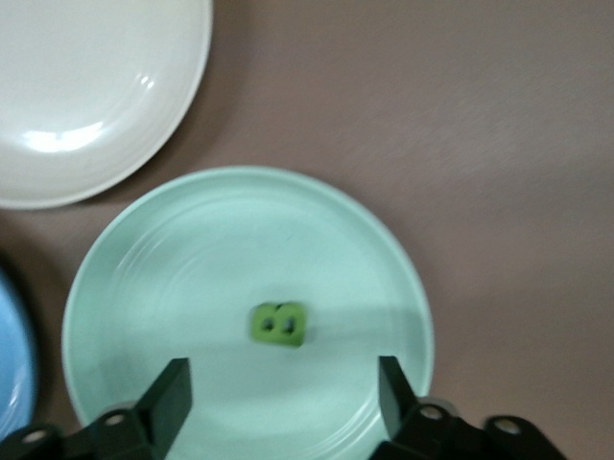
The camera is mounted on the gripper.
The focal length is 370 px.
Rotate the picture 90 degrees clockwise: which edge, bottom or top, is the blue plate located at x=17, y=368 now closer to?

top

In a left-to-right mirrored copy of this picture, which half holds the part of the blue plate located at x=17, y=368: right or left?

right

